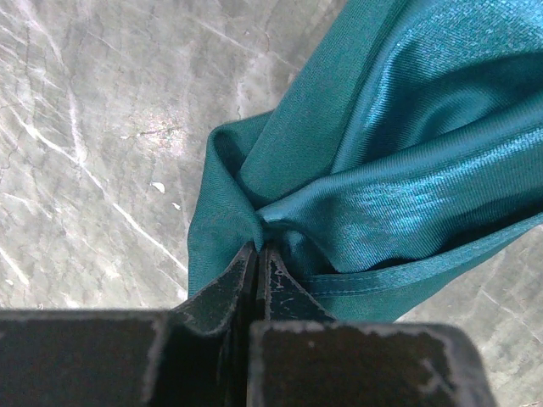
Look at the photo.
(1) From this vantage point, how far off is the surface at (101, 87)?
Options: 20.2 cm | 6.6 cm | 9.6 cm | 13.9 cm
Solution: 13.9 cm
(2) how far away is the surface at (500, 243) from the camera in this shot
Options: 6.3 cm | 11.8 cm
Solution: 11.8 cm
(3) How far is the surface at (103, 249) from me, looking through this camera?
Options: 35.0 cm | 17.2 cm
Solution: 17.2 cm
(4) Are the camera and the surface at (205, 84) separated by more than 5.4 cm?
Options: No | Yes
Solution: Yes
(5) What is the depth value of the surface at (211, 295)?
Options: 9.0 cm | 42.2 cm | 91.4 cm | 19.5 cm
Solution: 9.0 cm
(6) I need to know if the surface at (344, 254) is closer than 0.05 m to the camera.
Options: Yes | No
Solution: No
